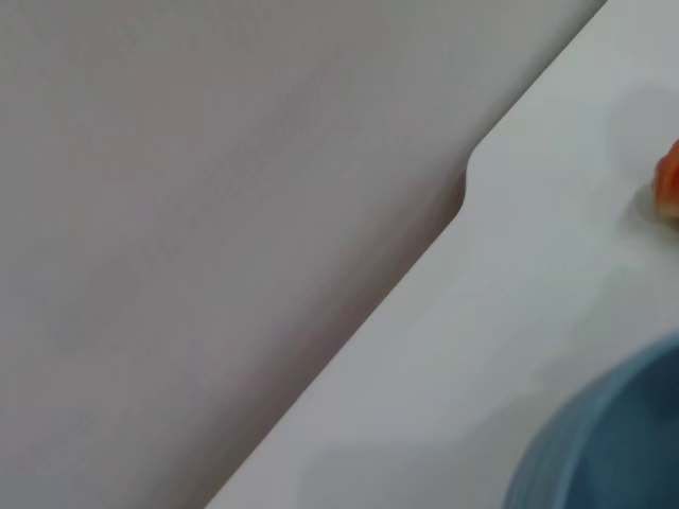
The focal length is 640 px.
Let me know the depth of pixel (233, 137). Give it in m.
The depth is 0.298m.

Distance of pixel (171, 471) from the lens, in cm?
Somewhere near 36.0cm.

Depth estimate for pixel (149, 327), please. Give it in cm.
30.6cm, roughly.

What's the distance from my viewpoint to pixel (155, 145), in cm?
It's 26.8cm away.

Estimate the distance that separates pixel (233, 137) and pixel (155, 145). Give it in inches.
Somewhere around 1.6in.

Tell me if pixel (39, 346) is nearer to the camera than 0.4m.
Yes

